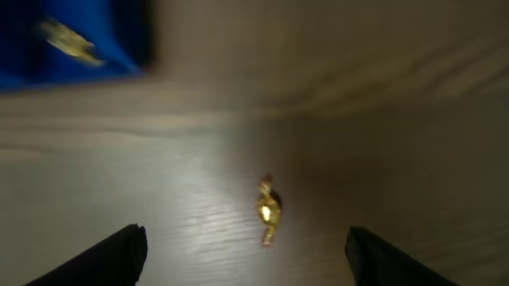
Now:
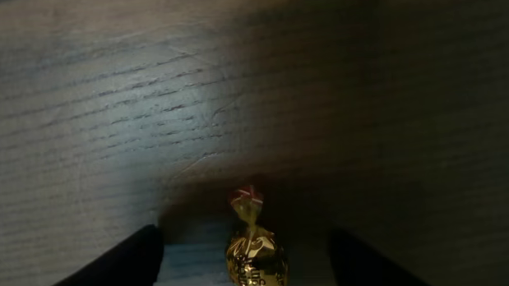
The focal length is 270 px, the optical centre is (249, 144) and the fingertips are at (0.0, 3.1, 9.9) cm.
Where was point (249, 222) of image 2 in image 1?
[267, 190]
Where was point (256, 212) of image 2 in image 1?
[268, 190]
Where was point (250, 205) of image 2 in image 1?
[265, 187]
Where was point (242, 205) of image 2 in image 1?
[262, 187]
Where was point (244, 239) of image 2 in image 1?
[265, 197]
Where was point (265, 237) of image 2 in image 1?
[272, 198]
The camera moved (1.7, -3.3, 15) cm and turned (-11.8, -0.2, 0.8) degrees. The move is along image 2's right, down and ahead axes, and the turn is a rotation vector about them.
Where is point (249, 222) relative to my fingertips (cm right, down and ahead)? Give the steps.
Match in image 1: (267, 190)
Lens distortion: small
With the camera's turn undone = (267, 190) rotated by (11.8, 0.2, -0.8) degrees = (268, 134)
Disparity in y = 134 − 222 = -88 px
Pixels from centre = 134 − 144 = -10 px
Depth = (focal length × move down − pixels from centre × move ahead) ÷ disparity = (270 × (-3.3) − (-10) × 15) ÷ (-88) = (-891 − (-150)) ÷ (-88) = -741 ÷ (-88) = 8.4 cm
Right of the camera = (x − centre x) × depth ÷ focal length = (249 − 249) × 8.4 ÷ 270 = 0.0 cm
Down from the camera = (y − centre y) × depth ÷ focal length = (222 − 144) × 8.4 ÷ 270 = 2.4 cm
From the fingertips = (right, down, depth) − fingertips = (0.0, 2.4, 8.4) − (0.0, 3.1, 9.9) = (0.0, -0.7, -1.5) cm
Would closing now pinch that exact spot? maybe
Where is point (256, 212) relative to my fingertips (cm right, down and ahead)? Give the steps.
Match in image 1: (268, 190)
Lens distortion: small
With the camera's turn undone = (268, 190) rotated by (11.8, 0.2, -0.8) degrees = (269, 134)
Disparity in y = 134 − 212 = -78 px
Pixels from centre = 134 − 144 = -10 px
Depth = (focal length × move down − pixels from centre × move ahead) ÷ disparity = (270 × (-3.3) − (-10) × 15) ÷ (-78) = (-891 − (-150)) ÷ (-78) = -741 ÷ (-78) = 9.5 cm
Right of the camera = (x − centre x) × depth ÷ focal length = (256 − 249) × 9.5 ÷ 270 = 0.2 cm
Down from the camera = (y − centre y) × depth ÷ focal length = (212 − 144) × 9.5 ÷ 270 = 2.4 cm
From the fingertips = (right, down, depth) − fingertips = (0.2, 2.4, 9.5) − (0.0, 3.1, 9.9) = (0.2, -0.7, -0.4) cm
Would closing now pinch that exact spot? yes
